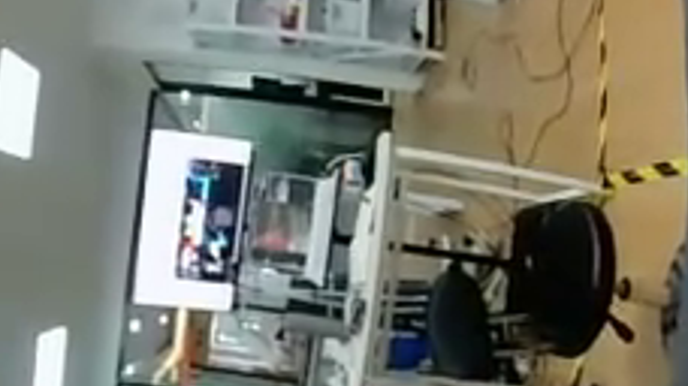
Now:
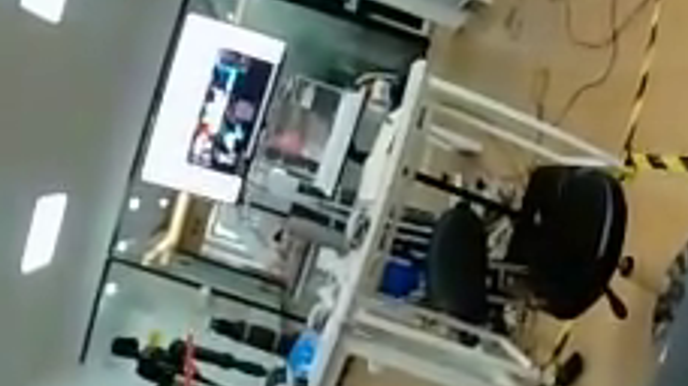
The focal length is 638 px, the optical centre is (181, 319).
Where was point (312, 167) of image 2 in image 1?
[299, 260]
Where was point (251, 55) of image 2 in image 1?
[221, 160]
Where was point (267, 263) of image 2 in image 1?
[274, 362]
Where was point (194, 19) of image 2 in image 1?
[161, 134]
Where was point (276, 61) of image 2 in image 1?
[246, 162]
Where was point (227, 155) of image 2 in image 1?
[215, 263]
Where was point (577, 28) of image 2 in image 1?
[530, 64]
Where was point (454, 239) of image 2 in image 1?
[451, 302]
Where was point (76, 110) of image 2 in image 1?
[62, 242]
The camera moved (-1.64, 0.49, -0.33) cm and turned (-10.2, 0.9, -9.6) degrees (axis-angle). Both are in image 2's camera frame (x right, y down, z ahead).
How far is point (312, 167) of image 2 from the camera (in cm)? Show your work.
Same point in image 1: (299, 260)
Lens distortion: small
Without the rotation = (299, 260) rotated by (10.2, -0.9, 9.6) degrees = (310, 164)
Shift in y = 164 − 167 = -3 px, too small to triangulate
Depth ≈ 216.6 cm
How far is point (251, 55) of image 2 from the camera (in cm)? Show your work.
Same point in image 1: (221, 160)
Lens distortion: too large to triangulate
Depth ≈ 201.1 cm
